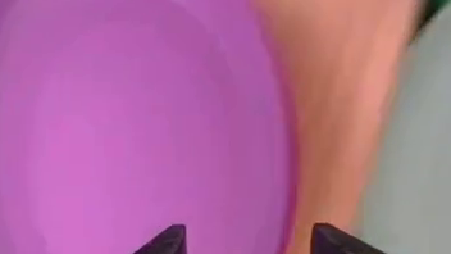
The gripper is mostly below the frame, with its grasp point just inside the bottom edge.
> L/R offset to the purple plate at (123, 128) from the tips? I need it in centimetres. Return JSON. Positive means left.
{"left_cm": 5.1}
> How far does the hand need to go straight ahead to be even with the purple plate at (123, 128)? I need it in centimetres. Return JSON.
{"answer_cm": 8.1}
